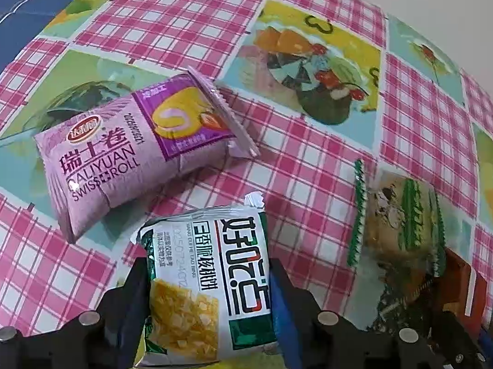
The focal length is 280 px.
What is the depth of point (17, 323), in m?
0.115
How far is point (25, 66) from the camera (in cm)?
17.7
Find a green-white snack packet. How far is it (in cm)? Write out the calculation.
Location: (207, 258)
Opposite edges: (150, 286), (268, 276)
Size in pixels = √((268 − 150)² + (286 − 276)²) = 118 px
Real size ≈ 4.5 cm
Depth = focal length × real size / size in pixels = 280 × 4.5 / 118 = 10.7 cm
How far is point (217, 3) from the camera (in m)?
0.203
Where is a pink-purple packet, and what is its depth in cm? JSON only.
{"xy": [125, 147], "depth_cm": 12.0}
